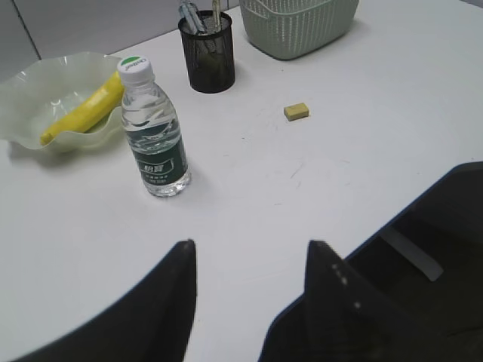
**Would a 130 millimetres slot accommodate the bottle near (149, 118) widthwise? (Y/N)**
Y.

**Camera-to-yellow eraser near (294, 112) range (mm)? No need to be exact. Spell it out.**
Five hundred thirty-five millimetres.

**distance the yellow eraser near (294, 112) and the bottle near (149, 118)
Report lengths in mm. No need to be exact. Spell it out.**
Two hundred thirty-eight millimetres.

